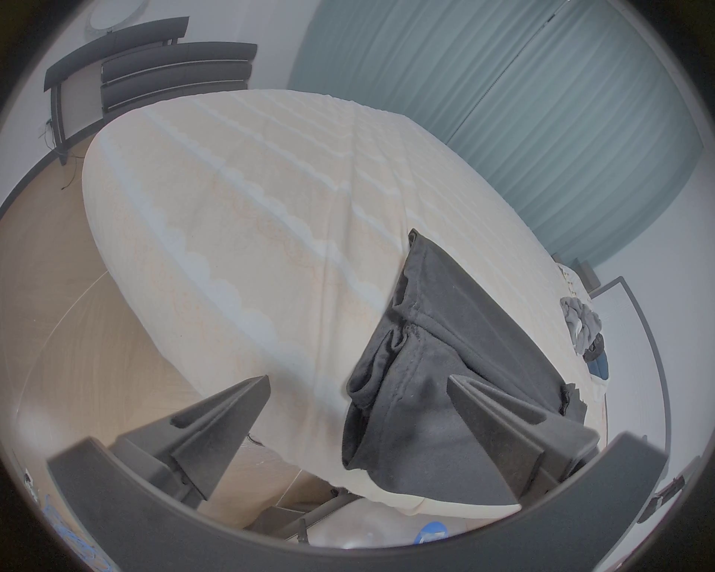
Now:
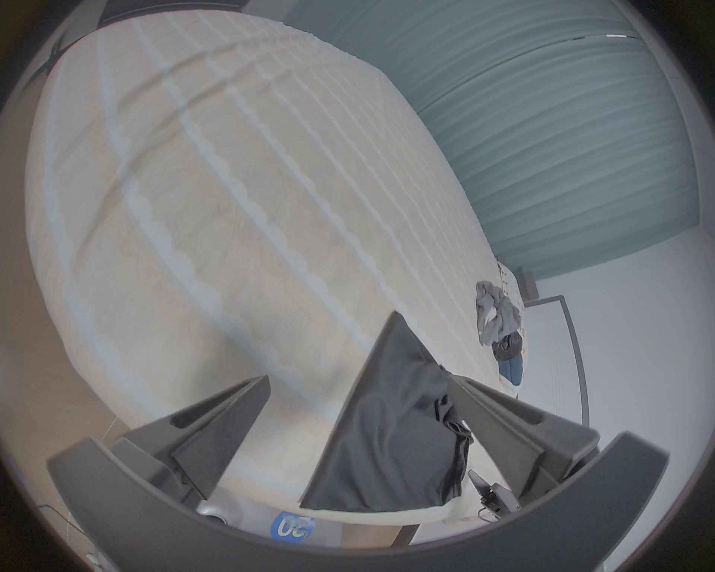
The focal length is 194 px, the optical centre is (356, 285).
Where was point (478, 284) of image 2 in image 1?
[561, 301]
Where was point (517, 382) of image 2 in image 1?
[606, 376]
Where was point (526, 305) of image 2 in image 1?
[592, 296]
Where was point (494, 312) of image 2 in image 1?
[580, 323]
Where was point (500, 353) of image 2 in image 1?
[588, 355]
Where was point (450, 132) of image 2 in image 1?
[479, 154]
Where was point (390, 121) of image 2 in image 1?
[460, 178]
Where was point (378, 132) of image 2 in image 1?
[470, 201]
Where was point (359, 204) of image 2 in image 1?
[509, 288]
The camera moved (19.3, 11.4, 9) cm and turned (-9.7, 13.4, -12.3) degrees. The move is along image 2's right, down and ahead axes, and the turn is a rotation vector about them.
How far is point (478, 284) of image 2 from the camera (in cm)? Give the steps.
In image 1: (561, 301)
Lens distortion: too large to triangulate
Estimated depth ≈ 59.6 cm
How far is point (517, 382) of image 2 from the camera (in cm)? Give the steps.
In image 1: (606, 376)
Lens distortion: too large to triangulate
Estimated depth ≈ 56.5 cm
